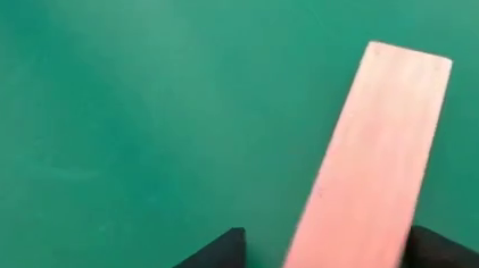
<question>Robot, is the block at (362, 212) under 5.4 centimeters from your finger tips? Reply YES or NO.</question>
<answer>YES.</answer>
